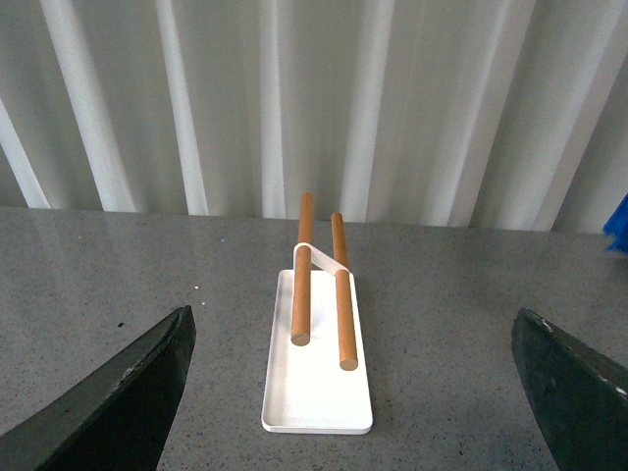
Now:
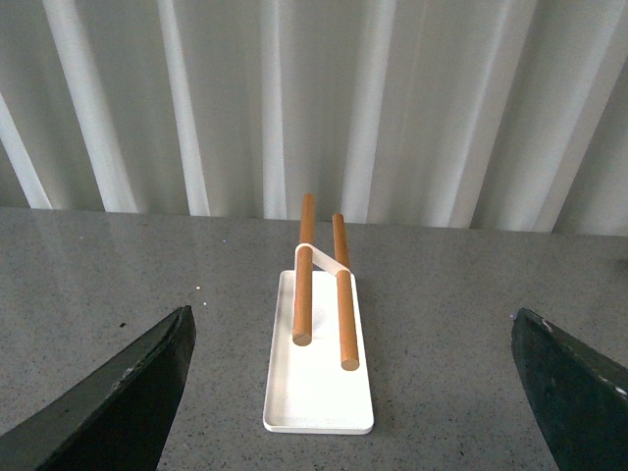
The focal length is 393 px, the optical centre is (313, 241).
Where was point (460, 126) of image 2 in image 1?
[459, 125]
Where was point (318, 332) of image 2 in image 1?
[317, 331]
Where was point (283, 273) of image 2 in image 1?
[281, 272]
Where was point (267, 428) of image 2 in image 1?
[265, 428]
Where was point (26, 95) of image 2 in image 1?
[23, 94]
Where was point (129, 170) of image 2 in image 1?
[127, 169]
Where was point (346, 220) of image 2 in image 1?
[345, 219]
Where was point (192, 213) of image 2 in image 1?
[191, 212]
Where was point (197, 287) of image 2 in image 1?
[196, 287]
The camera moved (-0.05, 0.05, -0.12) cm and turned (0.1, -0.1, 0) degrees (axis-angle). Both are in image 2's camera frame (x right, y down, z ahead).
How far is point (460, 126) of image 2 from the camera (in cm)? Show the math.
Same point in image 1: (459, 125)
Lens distortion: small
With the camera's turn undone = (459, 125) rotated by (-0.1, 0.1, 0) degrees = (460, 126)
Disparity in x = 460 − 460 = 0 px, too small to triangulate
Depth by eye ≈ 63.3 cm
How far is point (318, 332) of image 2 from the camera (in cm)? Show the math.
Same point in image 1: (317, 331)
Lens distortion: small
With the camera's turn undone = (317, 331) rotated by (-0.1, 0.1, 0) degrees = (318, 332)
Disparity in x = 318 − 318 = 0 px, too small to triangulate
Depth by eye ≈ 47.6 cm
